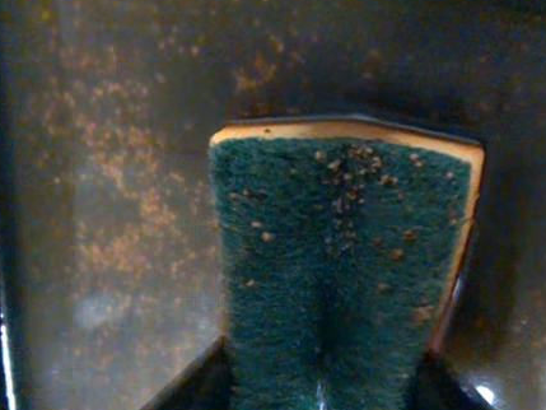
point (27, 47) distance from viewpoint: 0.116 metres
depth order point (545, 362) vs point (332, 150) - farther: point (545, 362)
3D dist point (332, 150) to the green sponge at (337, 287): 0.025 metres
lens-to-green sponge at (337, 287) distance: 0.075 metres
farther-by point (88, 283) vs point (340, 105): 0.028 metres
